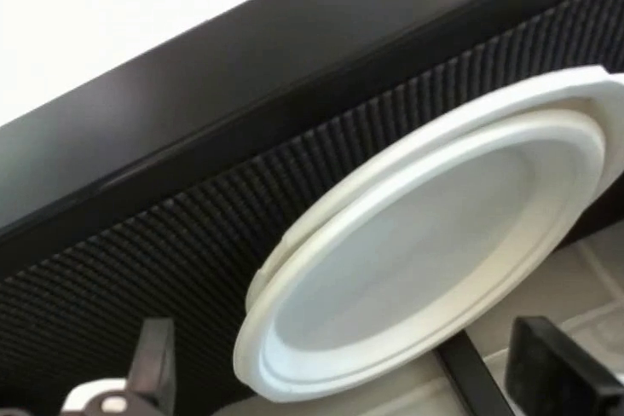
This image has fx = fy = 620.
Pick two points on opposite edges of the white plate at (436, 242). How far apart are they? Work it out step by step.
Actual size ≈ 20.6 cm
Edges: (248, 384), (595, 122)
Apparent size = √((595 - 248)² + (384 - 122)²) = 435 px
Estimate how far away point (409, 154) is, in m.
0.235
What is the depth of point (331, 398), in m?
0.502
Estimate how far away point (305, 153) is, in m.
0.244
